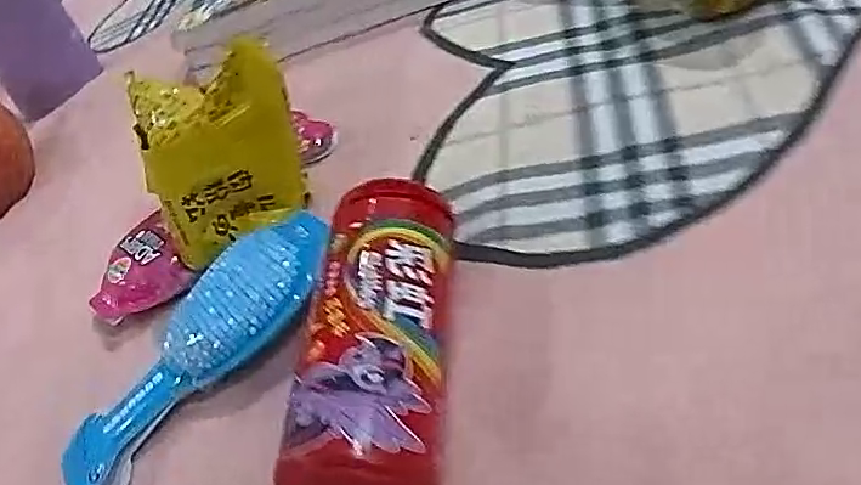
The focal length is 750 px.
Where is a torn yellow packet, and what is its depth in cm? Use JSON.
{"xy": [221, 159], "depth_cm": 22.0}
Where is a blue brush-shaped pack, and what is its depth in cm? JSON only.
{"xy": [209, 354], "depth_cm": 19.8}
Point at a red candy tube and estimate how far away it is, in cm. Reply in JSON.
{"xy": [373, 354], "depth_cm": 15.9}
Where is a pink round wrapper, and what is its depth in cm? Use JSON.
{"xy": [139, 257], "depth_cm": 24.3}
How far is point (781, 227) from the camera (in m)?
0.17
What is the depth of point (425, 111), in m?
0.26
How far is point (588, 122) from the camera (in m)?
0.22
